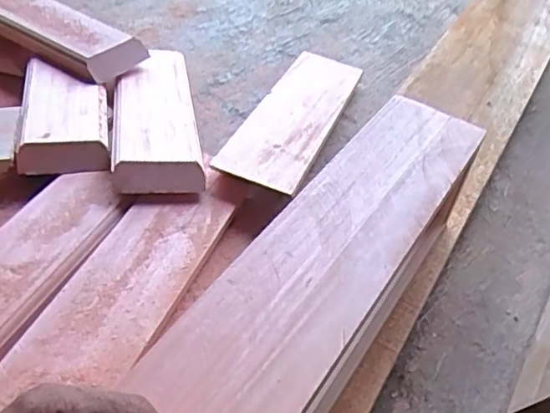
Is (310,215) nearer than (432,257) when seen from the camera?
Yes

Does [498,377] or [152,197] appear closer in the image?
[498,377]

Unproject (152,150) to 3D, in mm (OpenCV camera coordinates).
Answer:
(-153, -70, 729)

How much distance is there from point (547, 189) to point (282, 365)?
0.611 meters

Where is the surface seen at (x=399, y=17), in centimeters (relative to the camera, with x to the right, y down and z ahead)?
(26.0, -39.2, 121.3)

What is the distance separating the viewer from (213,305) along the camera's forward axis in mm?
434

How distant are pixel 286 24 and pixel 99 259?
0.696m

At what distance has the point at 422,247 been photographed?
2.208 feet

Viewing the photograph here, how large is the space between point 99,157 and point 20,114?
0.416 feet

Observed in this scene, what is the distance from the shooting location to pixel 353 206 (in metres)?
0.525

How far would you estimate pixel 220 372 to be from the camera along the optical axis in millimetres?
397

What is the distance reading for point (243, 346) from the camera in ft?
1.353

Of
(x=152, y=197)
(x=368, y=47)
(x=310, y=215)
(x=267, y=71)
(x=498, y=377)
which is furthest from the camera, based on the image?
(x=368, y=47)

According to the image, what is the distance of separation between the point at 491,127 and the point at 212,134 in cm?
42.4

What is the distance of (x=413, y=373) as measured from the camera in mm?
612

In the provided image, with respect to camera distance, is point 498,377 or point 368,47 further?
point 368,47

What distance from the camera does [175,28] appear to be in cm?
109.0

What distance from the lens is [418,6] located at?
126.6cm

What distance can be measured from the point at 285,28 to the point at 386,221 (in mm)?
727

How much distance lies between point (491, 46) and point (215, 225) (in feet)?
2.263

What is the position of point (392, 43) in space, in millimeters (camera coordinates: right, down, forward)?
(228, -315, 1130)

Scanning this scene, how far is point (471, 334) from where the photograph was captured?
2.150 feet

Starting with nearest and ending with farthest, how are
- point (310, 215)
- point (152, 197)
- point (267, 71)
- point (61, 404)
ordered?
point (61, 404) → point (310, 215) → point (152, 197) → point (267, 71)
